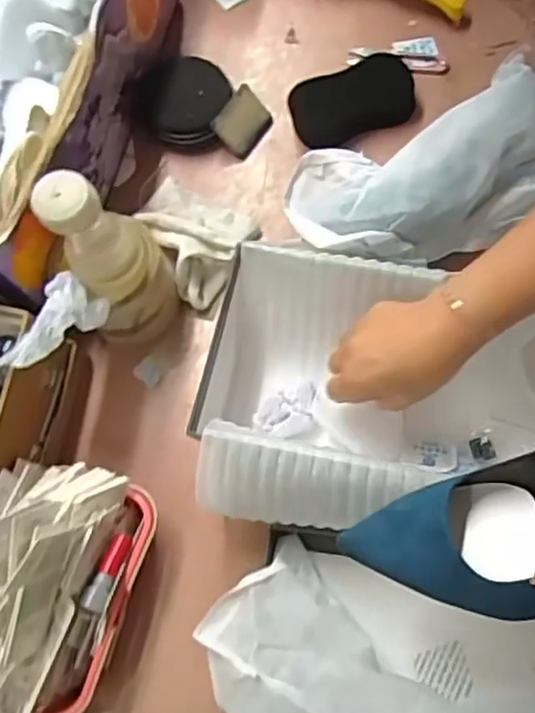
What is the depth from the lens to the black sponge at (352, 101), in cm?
67.4
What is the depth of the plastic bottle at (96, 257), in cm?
53.0
